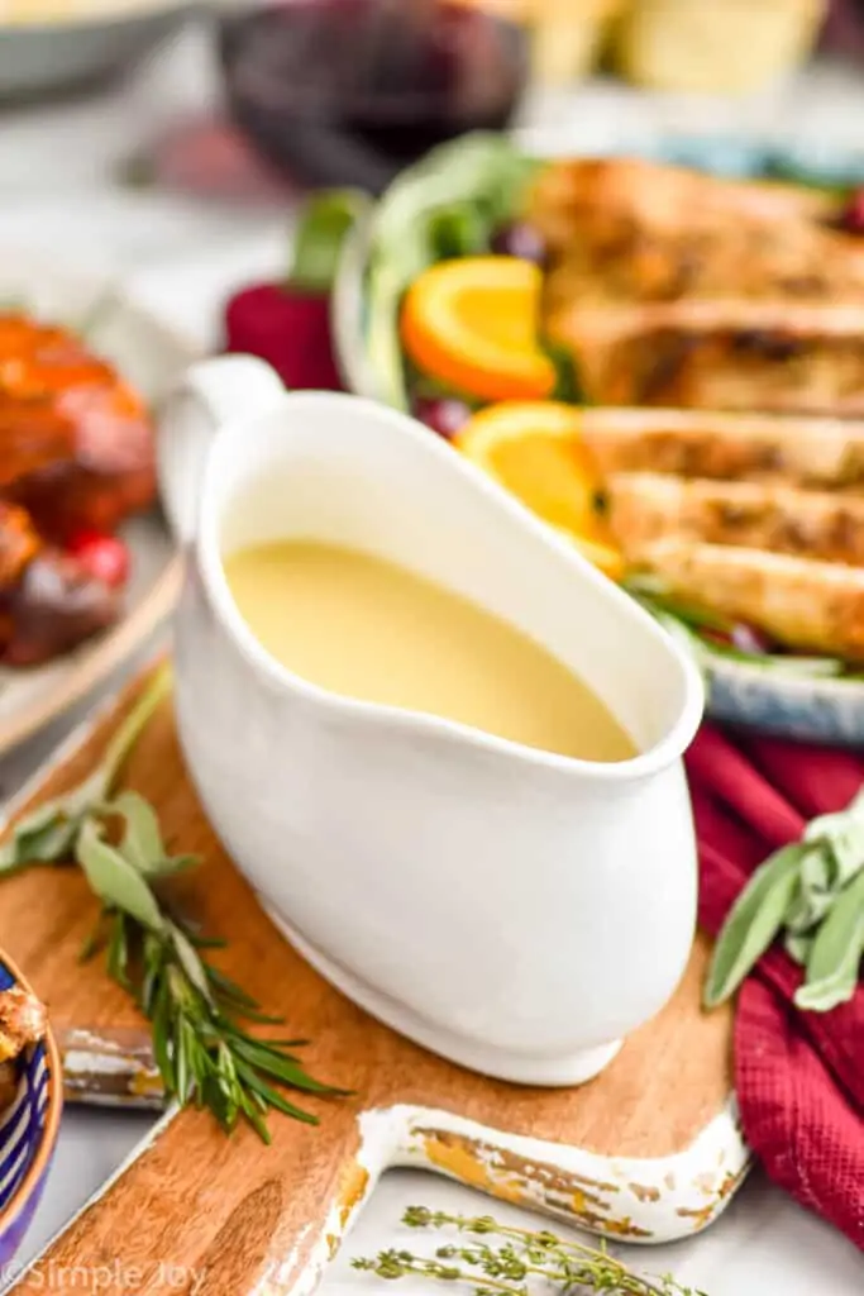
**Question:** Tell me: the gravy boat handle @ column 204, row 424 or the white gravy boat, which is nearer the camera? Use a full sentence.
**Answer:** Looking at the gravy boat handle @ column 204, row 424 and the white gravy boat, the camera sits closer to the white gravy boat.

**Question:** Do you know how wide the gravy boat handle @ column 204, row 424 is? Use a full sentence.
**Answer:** To fit around the gravy boat handle @ column 204, row 424, the fingers should spread 1.6 cm.

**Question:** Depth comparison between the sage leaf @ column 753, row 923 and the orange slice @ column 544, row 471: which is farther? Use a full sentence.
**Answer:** Seen from the camera, of the sage leaf @ column 753, row 923 and the orange slice @ column 544, row 471 the further one is the orange slice.

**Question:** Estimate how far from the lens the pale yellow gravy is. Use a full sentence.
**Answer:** The depth at the pale yellow gravy is 62.0 cm.

